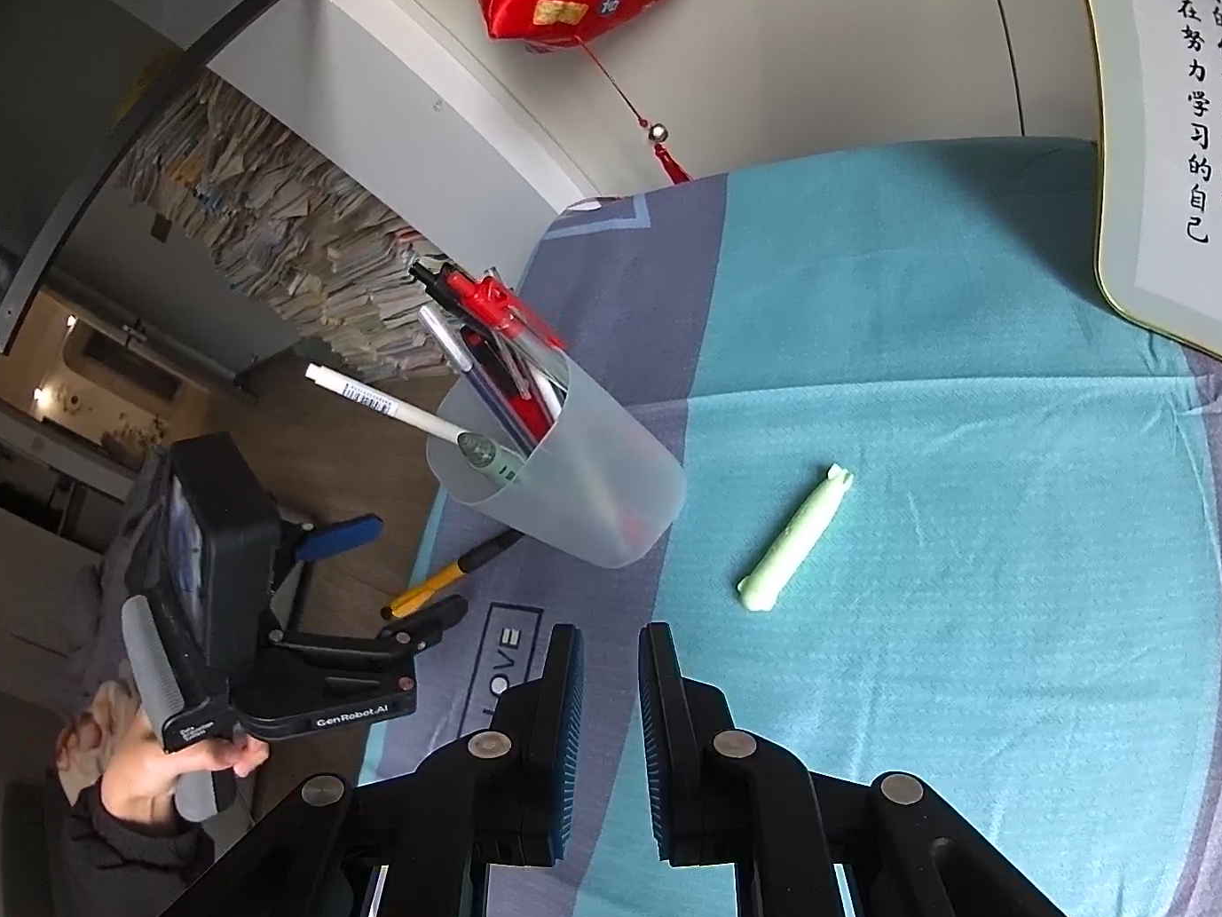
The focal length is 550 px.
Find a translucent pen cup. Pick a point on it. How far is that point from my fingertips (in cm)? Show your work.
Where the fingertips would meet: at (616, 649), depth ≈ 12.9 cm
Translucent pen cup: at (598, 490), depth ≈ 21.2 cm
Ahead = object depth - fingertip depth = 21.2 - 12.9 = 8.3 cm
Right of the fingertips ≈ -0.6 cm
Down from the fingertips ≈ -4.0 cm
Straight-line distance = √(ahead² + right² + down²) = √(8.3² + (-0.6)² + (-4.0)²) = 9.2 cm
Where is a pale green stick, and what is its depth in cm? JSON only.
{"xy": [800, 534], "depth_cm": 20.8}
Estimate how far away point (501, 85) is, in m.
0.488
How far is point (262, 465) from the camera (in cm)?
213.7
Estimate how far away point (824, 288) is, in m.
0.253
